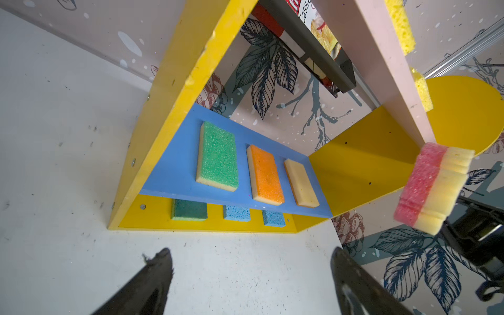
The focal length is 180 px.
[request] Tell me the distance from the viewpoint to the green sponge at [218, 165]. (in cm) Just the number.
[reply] 29.5
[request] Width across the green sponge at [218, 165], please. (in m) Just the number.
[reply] 0.070
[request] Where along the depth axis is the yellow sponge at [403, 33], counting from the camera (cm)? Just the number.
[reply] 14.6
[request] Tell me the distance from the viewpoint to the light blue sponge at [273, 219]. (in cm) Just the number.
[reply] 51.9
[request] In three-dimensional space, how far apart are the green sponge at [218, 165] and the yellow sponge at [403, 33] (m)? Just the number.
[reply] 0.259
